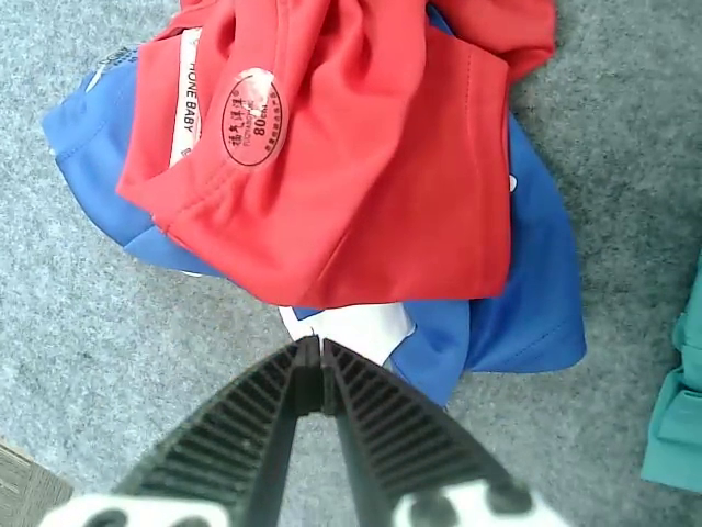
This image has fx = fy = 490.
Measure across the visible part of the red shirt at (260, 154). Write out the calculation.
Real size ≈ 15.2 cm
Opposite edges: (128, 154), (506, 154)
Size in the image = 506 - 128 = 378 px
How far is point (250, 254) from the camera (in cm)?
16.8
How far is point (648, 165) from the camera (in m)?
0.25
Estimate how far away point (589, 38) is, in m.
0.25
